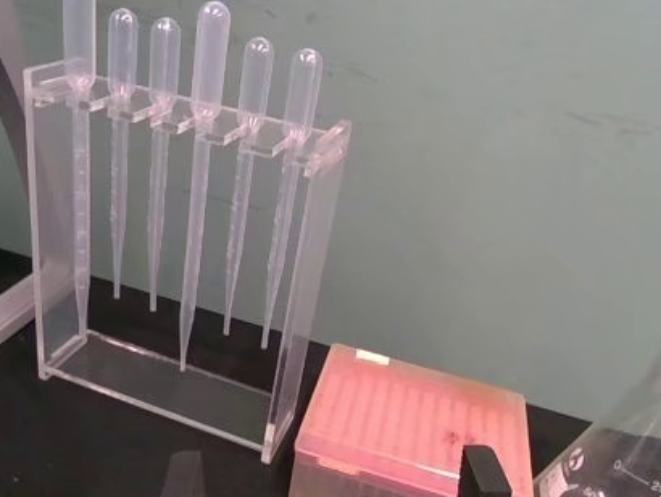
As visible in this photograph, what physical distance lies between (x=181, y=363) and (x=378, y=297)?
40.2cm

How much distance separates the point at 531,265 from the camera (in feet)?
2.273

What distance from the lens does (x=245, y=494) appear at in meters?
0.330

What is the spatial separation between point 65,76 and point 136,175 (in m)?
0.480

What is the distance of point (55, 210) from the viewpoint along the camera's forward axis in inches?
13.33

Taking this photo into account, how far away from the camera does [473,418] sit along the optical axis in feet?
1.100

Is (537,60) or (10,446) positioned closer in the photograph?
(10,446)

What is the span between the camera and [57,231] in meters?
0.345

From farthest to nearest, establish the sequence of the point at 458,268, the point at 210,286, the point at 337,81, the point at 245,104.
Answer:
the point at 210,286, the point at 458,268, the point at 337,81, the point at 245,104

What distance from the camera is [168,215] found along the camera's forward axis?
79.1cm

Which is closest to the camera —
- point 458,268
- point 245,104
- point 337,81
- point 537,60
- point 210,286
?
point 245,104

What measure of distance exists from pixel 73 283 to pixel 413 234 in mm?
422

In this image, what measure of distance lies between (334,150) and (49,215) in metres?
0.163

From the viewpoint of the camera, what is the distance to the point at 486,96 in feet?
2.092

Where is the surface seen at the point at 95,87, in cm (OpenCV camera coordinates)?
(-11.6, -7.9, 30.7)

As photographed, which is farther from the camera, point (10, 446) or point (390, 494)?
point (10, 446)

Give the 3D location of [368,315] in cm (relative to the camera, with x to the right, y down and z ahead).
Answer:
(4.5, 8.1, 77.2)

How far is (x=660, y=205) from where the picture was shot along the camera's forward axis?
641mm

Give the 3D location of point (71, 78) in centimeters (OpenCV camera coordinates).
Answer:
(-12.7, -8.4, 30.5)

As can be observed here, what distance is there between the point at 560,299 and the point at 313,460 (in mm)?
468

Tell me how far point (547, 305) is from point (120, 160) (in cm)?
52.4

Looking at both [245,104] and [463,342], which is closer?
[245,104]

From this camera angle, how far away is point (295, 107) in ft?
0.930
